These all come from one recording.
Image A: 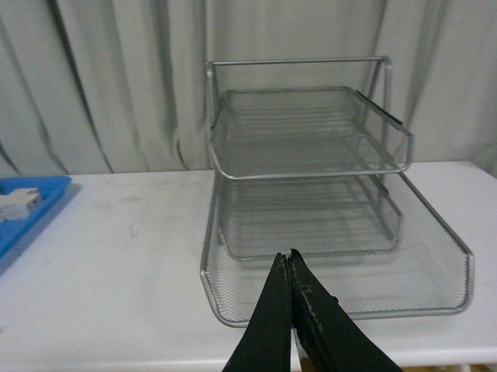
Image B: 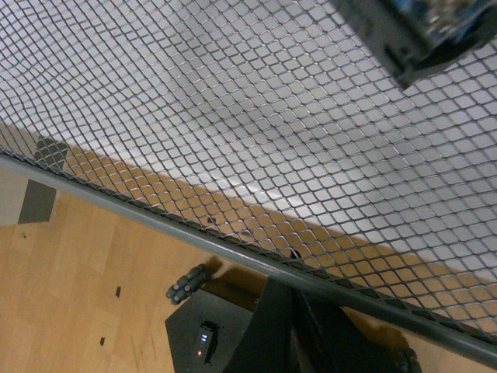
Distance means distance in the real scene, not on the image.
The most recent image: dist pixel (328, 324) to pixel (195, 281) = 0.83 metres.
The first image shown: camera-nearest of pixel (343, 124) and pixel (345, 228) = Pixel (345, 228).
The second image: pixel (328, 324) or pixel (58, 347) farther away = Pixel (58, 347).
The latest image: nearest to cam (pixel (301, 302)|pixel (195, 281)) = Pixel (301, 302).
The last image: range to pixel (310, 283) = 0.08 metres.
